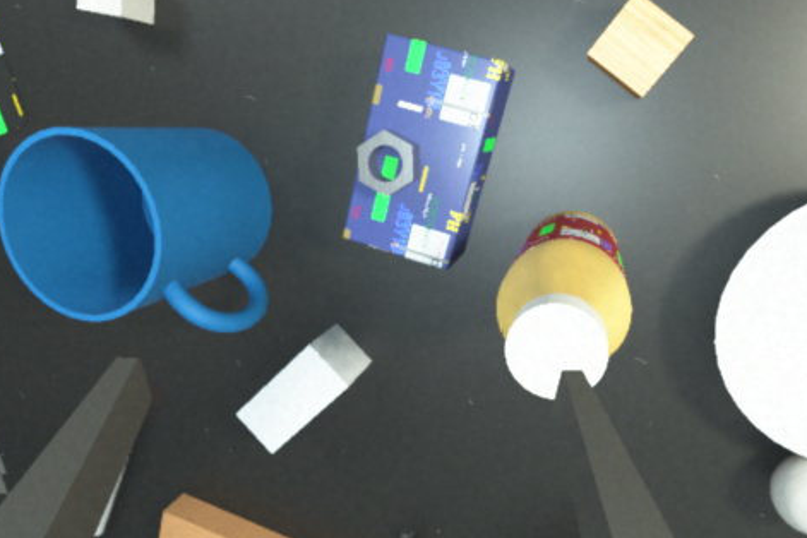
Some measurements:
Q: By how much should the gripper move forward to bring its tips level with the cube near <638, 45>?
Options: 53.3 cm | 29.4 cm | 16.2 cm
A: 16.2 cm
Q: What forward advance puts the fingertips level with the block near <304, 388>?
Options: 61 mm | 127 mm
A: 127 mm
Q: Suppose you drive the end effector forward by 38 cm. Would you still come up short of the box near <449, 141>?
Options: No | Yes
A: No
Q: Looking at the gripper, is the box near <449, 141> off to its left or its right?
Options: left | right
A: right
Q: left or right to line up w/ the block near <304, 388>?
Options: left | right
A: left
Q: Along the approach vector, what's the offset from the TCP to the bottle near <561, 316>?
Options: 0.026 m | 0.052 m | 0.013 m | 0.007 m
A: 0.026 m
